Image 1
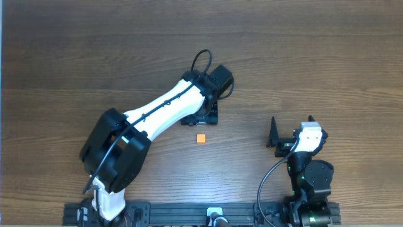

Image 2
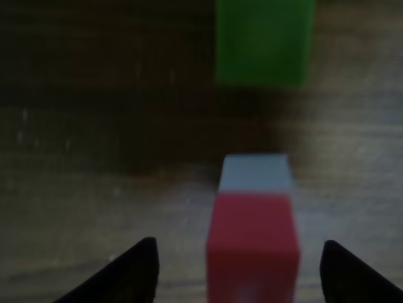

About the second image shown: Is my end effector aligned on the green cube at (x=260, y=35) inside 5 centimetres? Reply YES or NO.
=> NO
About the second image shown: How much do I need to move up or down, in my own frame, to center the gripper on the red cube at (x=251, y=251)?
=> up 1.7 centimetres
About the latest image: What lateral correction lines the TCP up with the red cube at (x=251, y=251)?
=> right 0.5 centimetres
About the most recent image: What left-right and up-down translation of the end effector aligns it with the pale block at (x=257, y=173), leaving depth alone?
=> right 0.7 centimetres, up 1.8 centimetres
